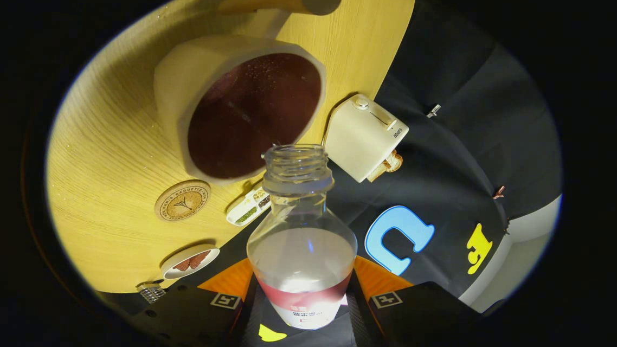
(1) The cream toaster at pixel (x=363, y=135) is how far from the camera? Tell me briefly.
Solution: Roughly 34.8 cm from the viewpoint.
(2) Give me the range from the camera to the round wooden coaster at pixel (x=182, y=200). Tell me briefly.
Solution: The depth is 20.4 cm.
(3) Check if pixel (x=170, y=148) is closer to camera than the small white spice box at pixel (x=249, y=206).
Solution: yes
(4) Tell me which of pixel (x=432, y=262) and pixel (x=338, y=108) is more distant from the lens. Tell me briefly.
Solution: It would be pixel (x=432, y=262).
(5) For this image, determine the depth of pixel (x=454, y=154). Tell me briefly.
Solution: 78.8 cm from the camera.
(6) In terms of depth, which comes first from the camera: pixel (x=237, y=277) or pixel (x=366, y=242)? Tell me briefly.
Solution: Pixel (x=237, y=277), by the look of it.
